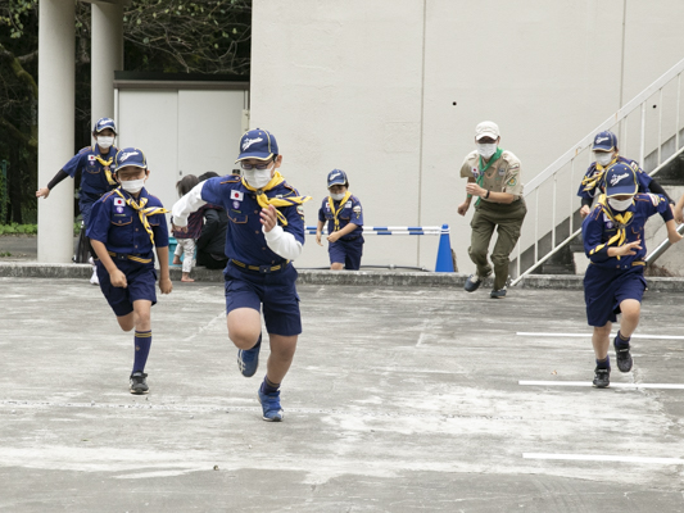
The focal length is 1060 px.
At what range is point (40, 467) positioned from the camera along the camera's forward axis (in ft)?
17.2

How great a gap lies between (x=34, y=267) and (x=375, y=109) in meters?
5.39

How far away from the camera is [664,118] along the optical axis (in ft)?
50.2

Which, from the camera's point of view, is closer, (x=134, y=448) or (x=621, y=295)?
(x=134, y=448)

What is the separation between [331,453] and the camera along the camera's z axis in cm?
561

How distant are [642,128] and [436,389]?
23.7ft

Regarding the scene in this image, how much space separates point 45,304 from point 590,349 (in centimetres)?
572

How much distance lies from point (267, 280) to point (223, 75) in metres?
12.1

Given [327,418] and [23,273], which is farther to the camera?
[23,273]

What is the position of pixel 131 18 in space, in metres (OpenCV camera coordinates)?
(-4.74, -5.36, 23.89)

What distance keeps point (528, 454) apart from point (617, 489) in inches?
27.8

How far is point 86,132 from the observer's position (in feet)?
102

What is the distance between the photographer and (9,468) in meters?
5.21

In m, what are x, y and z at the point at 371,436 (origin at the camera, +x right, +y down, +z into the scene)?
(0.17, 1.01, 5.98)

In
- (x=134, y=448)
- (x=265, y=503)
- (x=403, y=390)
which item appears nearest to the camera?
(x=265, y=503)

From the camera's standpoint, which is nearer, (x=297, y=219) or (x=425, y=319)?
(x=297, y=219)

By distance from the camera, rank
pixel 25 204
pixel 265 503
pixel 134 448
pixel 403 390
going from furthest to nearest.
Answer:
pixel 25 204, pixel 403 390, pixel 134 448, pixel 265 503

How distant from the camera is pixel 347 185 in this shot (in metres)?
13.1

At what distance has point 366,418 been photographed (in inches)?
252

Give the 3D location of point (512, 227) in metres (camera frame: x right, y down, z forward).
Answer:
(1.89, -0.32, 11.77)

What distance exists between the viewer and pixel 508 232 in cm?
1176

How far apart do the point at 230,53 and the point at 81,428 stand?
20.7m

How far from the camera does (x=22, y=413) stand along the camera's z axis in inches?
251
